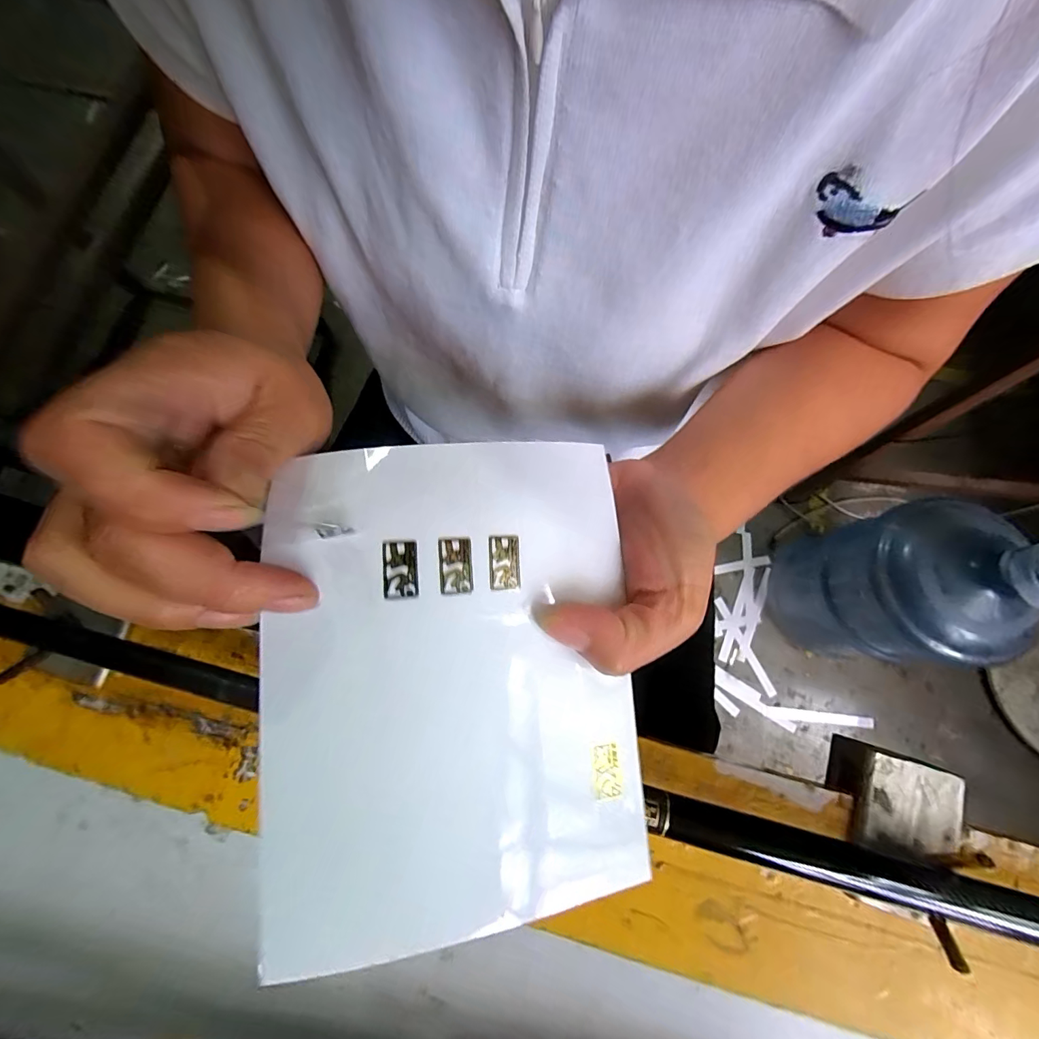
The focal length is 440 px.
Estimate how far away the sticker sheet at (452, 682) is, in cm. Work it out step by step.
Edges: (452, 444), (452, 946)
Actual span ~ 17.7 cm
Span in the image = 946 - 444 = 502 px
Distance from the camera = focal length * actual span / span in the image = 440 * 17.7 / 502 = 15.5 cm
